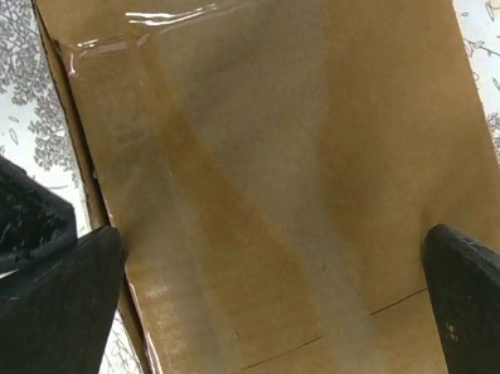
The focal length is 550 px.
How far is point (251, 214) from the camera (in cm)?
15.0
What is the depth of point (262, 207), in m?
0.150
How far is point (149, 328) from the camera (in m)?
0.148
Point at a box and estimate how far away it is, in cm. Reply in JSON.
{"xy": [260, 67], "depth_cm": 14.9}
